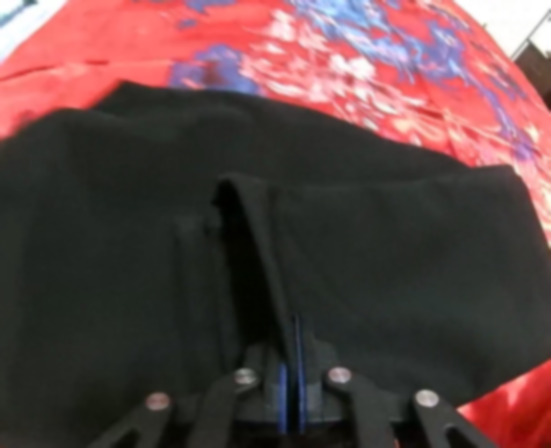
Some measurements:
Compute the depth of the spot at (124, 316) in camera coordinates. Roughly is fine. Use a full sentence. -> The spot at (124, 316) appears at a camera distance of 11 cm.
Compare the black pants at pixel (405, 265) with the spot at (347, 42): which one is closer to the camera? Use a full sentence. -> Looking at the black pants at pixel (405, 265) and the spot at (347, 42), the camera sits closer to the black pants at pixel (405, 265).
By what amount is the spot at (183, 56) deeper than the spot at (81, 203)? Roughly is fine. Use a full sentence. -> The camera's distance to the spot at (183, 56) is greater than its distance to the spot at (81, 203) by 13 cm.
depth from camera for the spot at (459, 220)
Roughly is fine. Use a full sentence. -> Along the camera's viewing axis, the spot at (459, 220) is 16 cm out.
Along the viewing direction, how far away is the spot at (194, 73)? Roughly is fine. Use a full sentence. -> The camera sees the spot at (194, 73) at a depth of 24 cm.
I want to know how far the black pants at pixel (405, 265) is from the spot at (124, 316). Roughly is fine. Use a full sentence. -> Taking depth into account, the black pants at pixel (405, 265) and the spot at (124, 316) are 15 cm apart.
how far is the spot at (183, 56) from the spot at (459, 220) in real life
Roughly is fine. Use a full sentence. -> Measured in 3D, the distance from the spot at (459, 220) to the spot at (183, 56) is 30 cm.
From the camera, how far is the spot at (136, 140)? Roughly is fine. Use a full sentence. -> The z-distance from the camera to the spot at (136, 140) is 14 cm.
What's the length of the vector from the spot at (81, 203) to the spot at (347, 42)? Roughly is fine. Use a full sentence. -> Measured in 3D, the distance from the spot at (81, 203) to the spot at (347, 42) is 34 cm.
